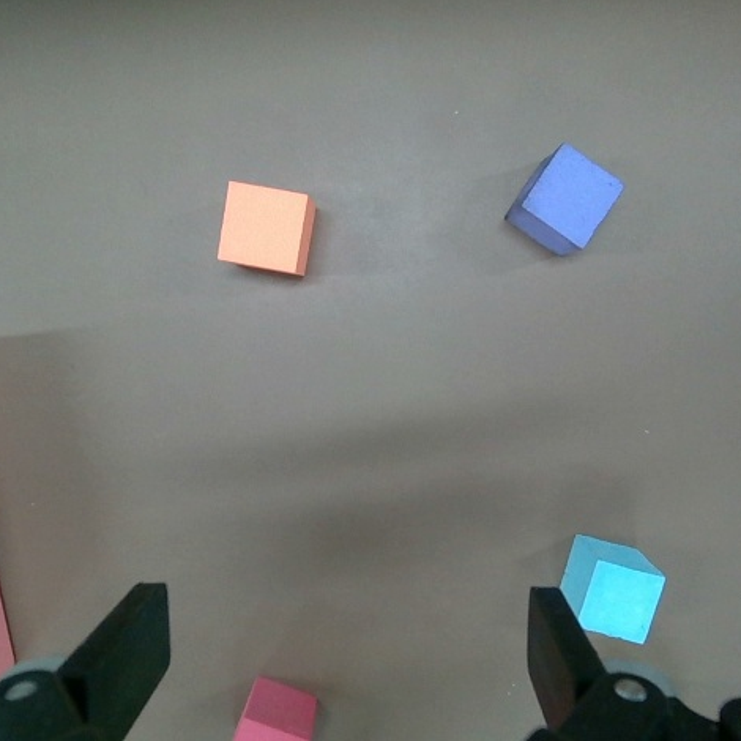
fingertips to the block seen at (571, 193), forward component along the gripper's pointing direction only?
31.2 centimetres
For alignment with the block seen at (571, 193), what lateral step should the arm take?
right 14.7 centimetres
in my own camera frame should I move up or down so I'm pointing straight at the block seen at (571, 193)
up
